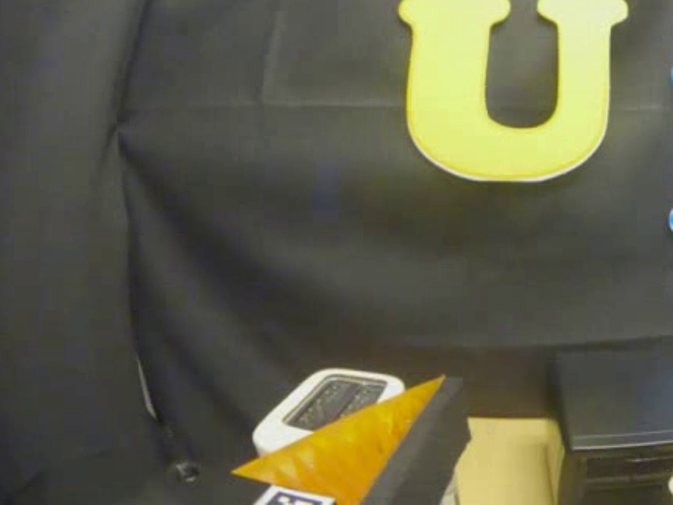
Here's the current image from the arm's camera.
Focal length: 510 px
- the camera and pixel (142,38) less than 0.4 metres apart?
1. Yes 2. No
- 2. No
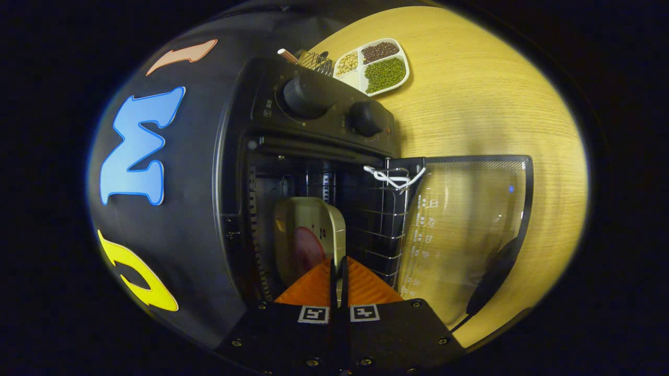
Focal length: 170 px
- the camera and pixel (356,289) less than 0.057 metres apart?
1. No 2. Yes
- 1. No
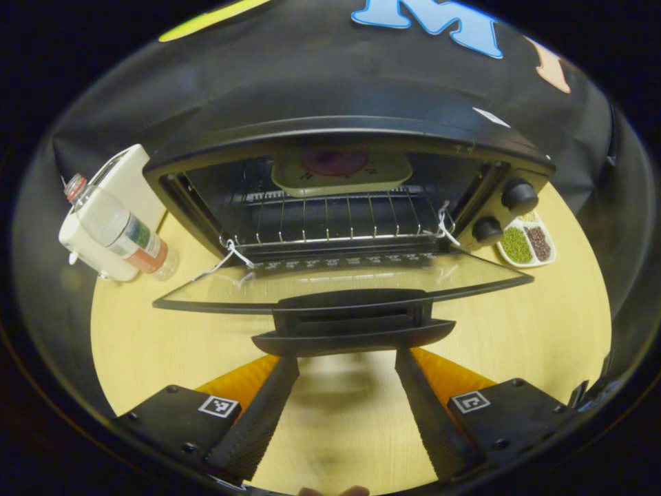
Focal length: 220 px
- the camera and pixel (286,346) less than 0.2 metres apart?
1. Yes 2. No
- 1. Yes
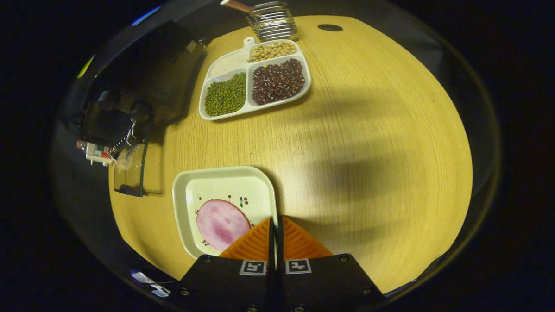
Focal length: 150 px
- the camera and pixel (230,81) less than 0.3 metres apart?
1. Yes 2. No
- 1. Yes
